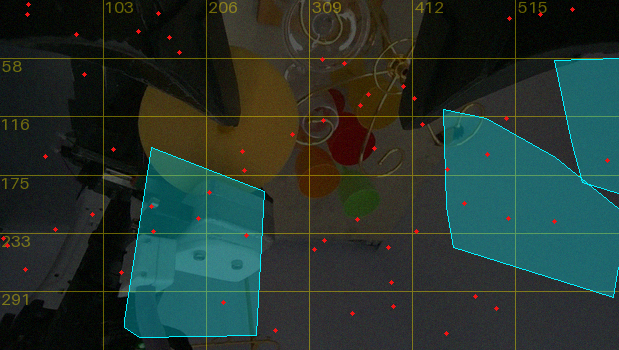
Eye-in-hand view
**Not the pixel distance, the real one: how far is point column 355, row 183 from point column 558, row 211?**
approximately 37.9 cm

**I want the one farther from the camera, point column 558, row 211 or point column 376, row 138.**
point column 376, row 138

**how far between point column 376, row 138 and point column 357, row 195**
approximately 16.5 cm

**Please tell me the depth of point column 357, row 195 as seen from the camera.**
approximately 69.1 cm

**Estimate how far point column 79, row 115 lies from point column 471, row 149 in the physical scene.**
approximately 85.9 cm

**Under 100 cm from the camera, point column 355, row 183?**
yes

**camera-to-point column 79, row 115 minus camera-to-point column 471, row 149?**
approximately -19.7 cm

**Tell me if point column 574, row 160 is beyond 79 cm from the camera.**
no

